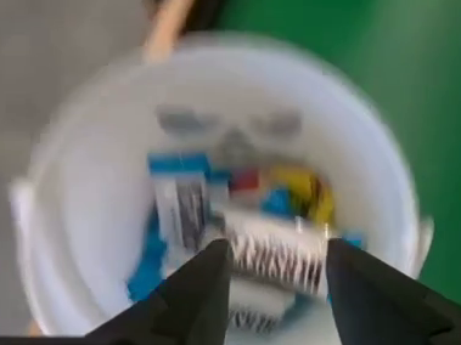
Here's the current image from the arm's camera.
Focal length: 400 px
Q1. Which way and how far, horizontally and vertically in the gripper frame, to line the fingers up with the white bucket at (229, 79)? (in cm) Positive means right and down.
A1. [-1.8, -4.2]

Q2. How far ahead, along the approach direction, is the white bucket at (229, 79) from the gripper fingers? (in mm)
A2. 87

